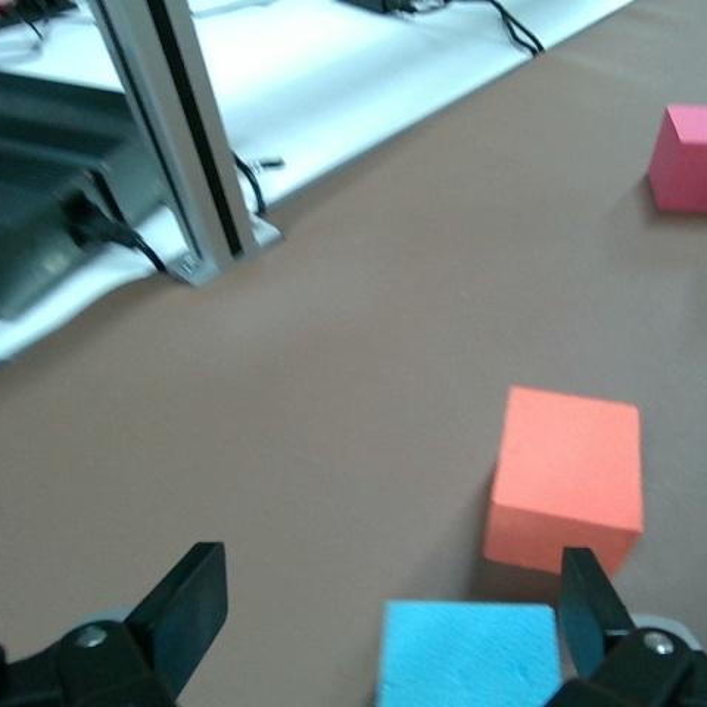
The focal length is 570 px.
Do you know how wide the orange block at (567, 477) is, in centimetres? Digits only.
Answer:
6.1
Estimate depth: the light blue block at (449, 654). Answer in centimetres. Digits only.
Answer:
19.4
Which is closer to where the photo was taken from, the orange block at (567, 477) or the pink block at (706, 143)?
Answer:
orange block
